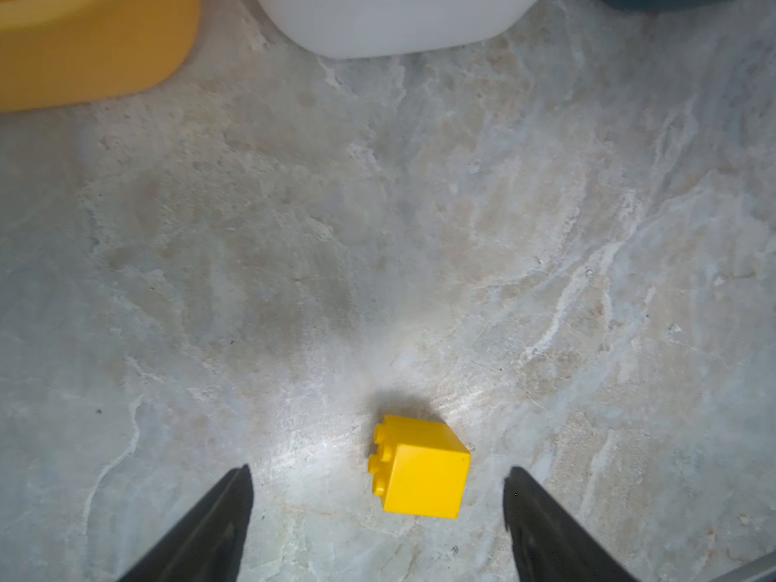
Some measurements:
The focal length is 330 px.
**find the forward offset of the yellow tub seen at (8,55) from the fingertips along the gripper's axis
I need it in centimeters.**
About 6 cm.

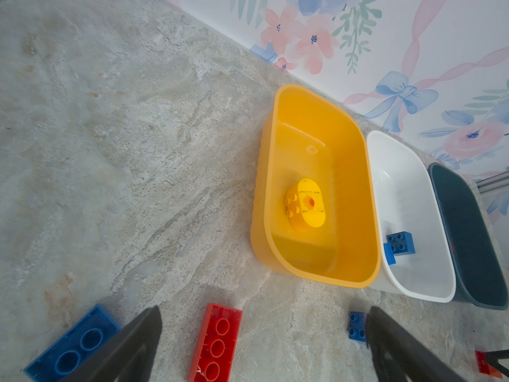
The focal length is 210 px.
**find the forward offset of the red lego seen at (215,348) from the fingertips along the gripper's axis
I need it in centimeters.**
About 5 cm.

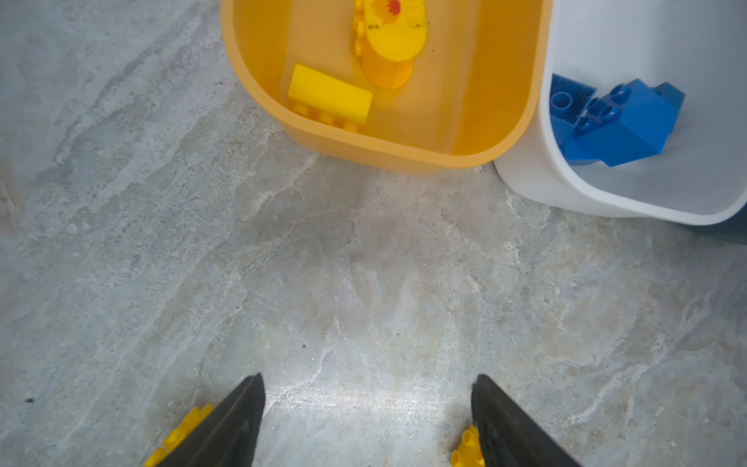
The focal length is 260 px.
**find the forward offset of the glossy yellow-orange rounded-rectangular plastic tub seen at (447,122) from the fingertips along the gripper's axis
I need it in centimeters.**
About 15 cm.

